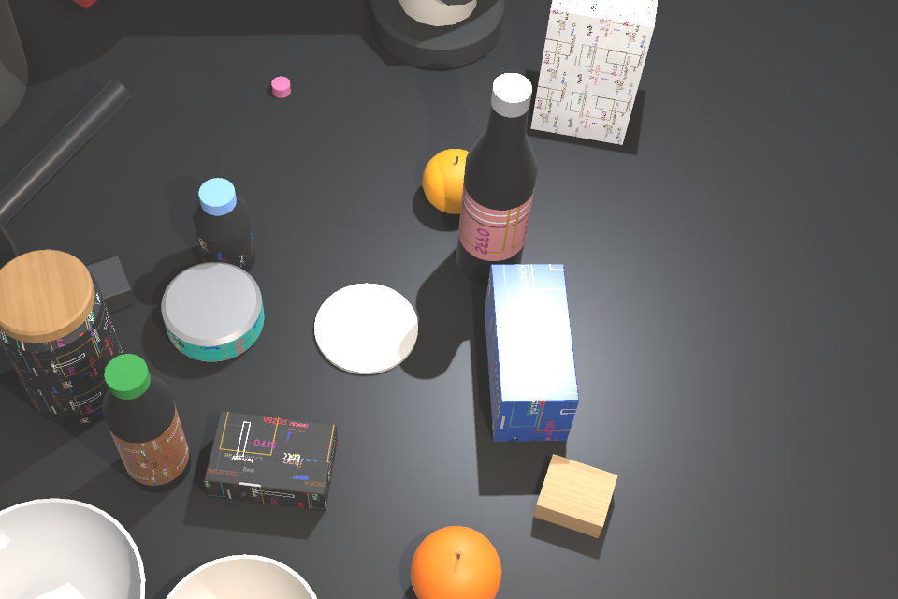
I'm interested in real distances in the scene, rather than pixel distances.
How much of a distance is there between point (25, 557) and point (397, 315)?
1.190 ft

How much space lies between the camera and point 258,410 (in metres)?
1.012

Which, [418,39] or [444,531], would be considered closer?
[444,531]

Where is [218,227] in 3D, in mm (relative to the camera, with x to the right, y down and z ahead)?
(-195, -61, 1018)

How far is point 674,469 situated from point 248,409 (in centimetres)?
36.1

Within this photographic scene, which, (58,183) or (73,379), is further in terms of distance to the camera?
(58,183)

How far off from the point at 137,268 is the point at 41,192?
12.8 centimetres

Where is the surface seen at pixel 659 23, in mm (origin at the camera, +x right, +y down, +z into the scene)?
(223, -293, 1278)

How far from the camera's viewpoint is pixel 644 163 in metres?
1.176

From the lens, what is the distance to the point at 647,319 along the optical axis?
3.543 feet

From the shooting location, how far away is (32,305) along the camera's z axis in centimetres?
88.5

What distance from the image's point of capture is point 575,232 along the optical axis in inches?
44.38

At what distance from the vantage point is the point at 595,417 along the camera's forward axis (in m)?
1.025

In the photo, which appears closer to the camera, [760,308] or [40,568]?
[40,568]

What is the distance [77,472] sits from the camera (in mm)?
975

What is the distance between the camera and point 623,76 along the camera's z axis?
1.107 m

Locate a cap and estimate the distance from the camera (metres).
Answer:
(281, 87), 1.189 metres

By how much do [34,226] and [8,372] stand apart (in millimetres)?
151

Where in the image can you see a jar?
[57, 333]
